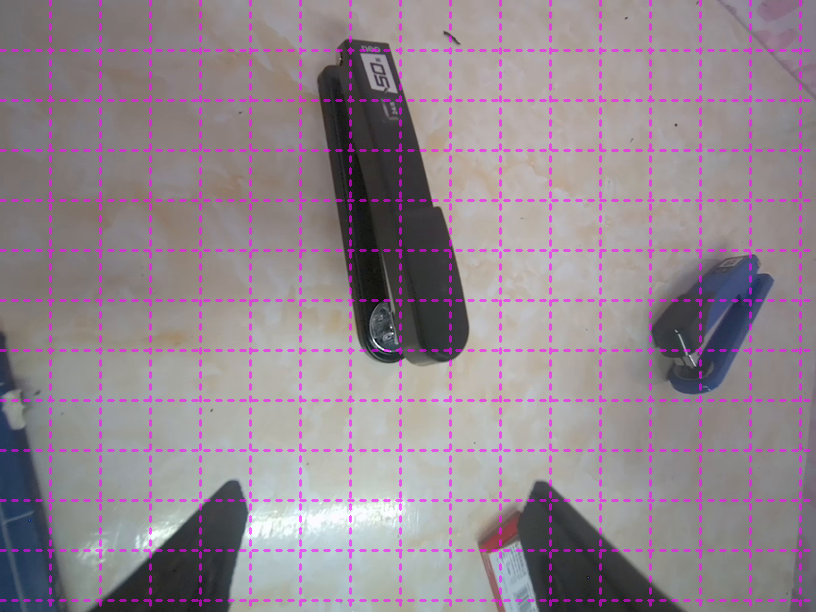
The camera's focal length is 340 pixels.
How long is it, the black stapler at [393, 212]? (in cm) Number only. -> 14
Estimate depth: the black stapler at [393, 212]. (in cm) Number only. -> 15
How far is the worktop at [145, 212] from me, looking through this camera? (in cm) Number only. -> 15
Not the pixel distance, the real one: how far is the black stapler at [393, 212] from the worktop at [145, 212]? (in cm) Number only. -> 11
